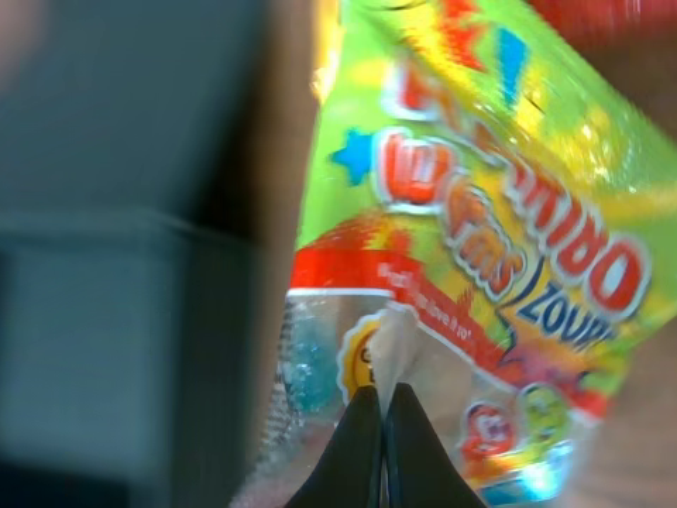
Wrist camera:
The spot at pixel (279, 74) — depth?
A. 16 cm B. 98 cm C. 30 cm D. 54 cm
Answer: C
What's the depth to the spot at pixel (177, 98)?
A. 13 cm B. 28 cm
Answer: B
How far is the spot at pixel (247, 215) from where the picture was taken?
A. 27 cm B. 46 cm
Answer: A
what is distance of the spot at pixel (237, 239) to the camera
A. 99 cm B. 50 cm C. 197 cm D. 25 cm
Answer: D
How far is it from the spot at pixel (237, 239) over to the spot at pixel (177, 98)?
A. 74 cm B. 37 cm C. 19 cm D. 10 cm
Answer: D
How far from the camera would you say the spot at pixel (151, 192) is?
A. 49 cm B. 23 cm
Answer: B
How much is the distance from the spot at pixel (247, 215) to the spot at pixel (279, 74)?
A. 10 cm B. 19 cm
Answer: A
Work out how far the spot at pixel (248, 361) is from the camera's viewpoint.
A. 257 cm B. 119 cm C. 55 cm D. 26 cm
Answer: D
